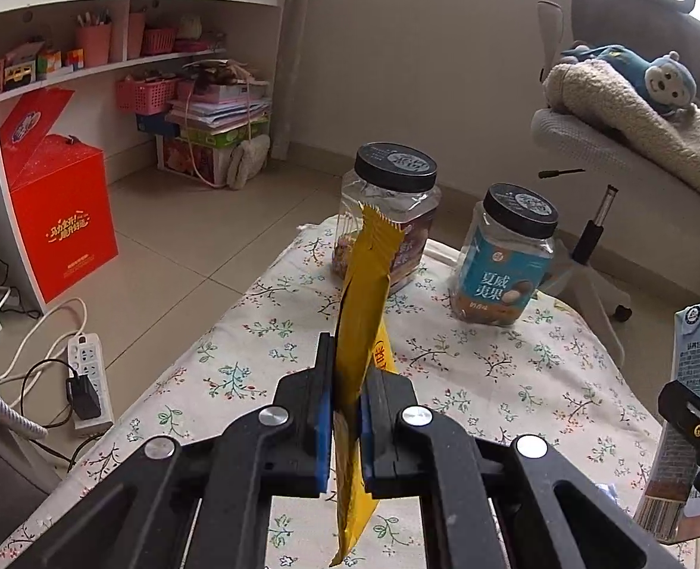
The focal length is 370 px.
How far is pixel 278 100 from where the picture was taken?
46.52 inches

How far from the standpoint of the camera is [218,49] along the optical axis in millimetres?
1064

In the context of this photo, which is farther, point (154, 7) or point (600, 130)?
point (154, 7)

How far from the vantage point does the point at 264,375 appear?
0.341 meters

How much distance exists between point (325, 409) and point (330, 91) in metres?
1.328

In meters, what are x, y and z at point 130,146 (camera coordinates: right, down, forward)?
(-0.819, -0.497, 1.116)

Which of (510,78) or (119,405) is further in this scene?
(510,78)

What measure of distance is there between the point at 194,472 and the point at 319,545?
226 millimetres

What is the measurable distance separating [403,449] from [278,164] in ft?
4.669

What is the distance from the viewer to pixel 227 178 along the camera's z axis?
117.2 centimetres

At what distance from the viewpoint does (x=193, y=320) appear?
71.8 centimetres

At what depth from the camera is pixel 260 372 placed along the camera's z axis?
343 mm

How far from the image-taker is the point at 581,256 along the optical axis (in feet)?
2.762

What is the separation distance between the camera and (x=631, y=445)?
31.4 cm

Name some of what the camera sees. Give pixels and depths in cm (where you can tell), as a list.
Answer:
- floral tablecloth [246, 362]: 34.6 cm
- yellow snack wrapper [362, 332]: 8.5 cm
- power strip [88, 380]: 45.3 cm
- red box [61, 219]: 60.8 cm
- office chair [644, 25]

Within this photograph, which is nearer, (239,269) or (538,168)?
(239,269)

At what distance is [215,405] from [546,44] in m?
1.029

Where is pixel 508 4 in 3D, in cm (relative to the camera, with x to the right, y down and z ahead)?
(51.7, -87.8, 83.4)
